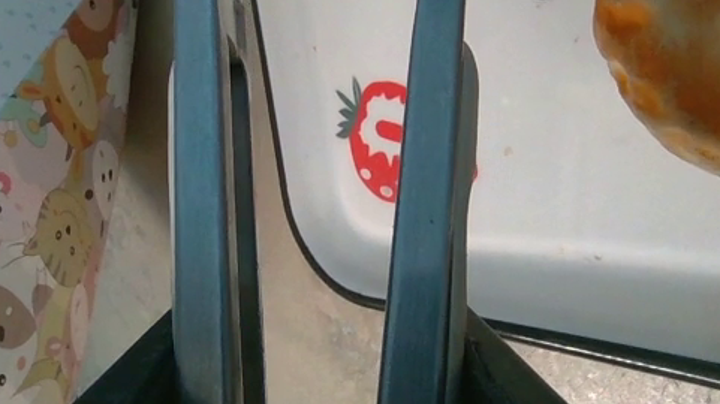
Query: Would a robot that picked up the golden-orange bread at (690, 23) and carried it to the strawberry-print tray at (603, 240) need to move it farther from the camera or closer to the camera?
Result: farther
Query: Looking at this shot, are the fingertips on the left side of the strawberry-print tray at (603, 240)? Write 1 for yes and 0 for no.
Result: 1
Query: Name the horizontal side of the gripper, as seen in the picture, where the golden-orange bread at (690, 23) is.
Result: right
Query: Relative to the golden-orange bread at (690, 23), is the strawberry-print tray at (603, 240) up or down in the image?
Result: down
